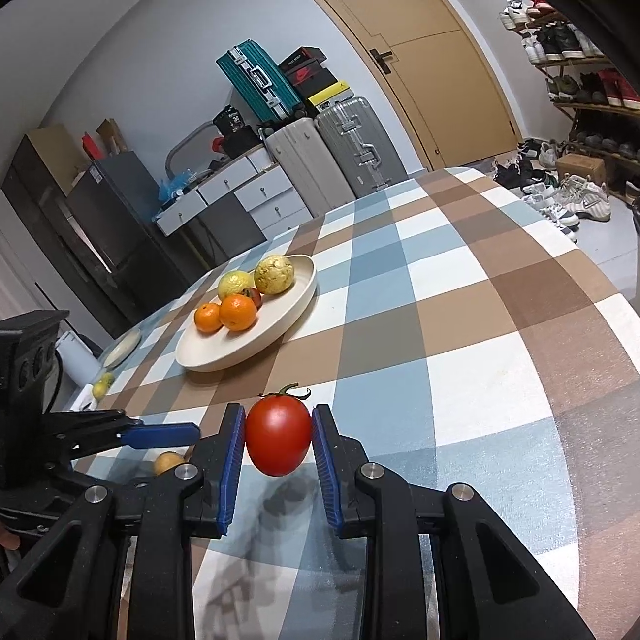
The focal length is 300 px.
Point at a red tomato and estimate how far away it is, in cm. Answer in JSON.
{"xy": [278, 432], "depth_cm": 11.2}
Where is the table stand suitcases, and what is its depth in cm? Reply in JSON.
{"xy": [342, 143], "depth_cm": 144.0}
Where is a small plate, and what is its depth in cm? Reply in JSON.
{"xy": [123, 347], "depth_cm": 103.7}
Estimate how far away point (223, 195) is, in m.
1.791
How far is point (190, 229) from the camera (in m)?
2.197
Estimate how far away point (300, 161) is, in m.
1.568
